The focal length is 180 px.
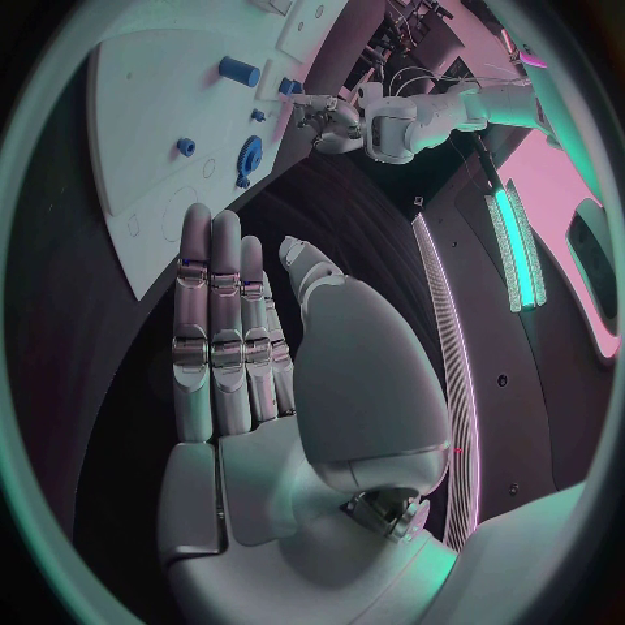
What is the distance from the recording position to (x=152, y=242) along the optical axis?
148 mm

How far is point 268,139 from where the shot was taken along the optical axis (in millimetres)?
286

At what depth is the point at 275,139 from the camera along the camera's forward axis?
31.2 cm

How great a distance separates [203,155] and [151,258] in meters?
0.116

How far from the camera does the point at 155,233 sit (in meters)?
0.145

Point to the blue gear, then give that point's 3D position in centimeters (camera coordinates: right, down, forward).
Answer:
[250, 155], at (-9.4, -20.8, 23.8)

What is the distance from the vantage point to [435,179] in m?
2.320

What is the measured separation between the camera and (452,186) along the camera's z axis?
218.9 centimetres

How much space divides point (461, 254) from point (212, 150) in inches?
107.53

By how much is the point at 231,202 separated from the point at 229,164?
0.084 meters

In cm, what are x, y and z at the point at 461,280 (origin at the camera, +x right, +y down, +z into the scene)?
(187.2, -31.2, 163.2)

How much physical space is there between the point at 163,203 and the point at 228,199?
16.3cm

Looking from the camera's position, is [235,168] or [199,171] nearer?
[199,171]

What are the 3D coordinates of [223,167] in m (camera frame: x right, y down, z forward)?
(-0.124, -0.172, 0.208)

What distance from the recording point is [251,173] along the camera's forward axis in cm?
31.0

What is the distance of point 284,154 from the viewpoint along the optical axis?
1.424ft
